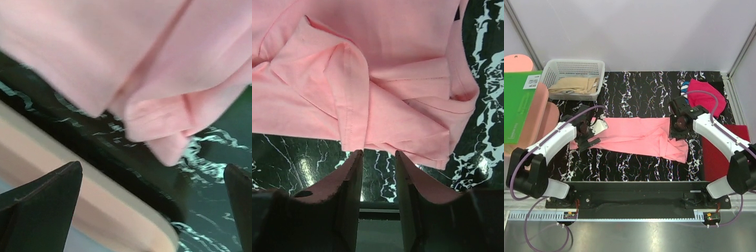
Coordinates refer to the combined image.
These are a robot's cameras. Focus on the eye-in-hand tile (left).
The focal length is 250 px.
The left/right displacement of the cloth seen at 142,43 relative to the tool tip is 8 millimeters to the left.
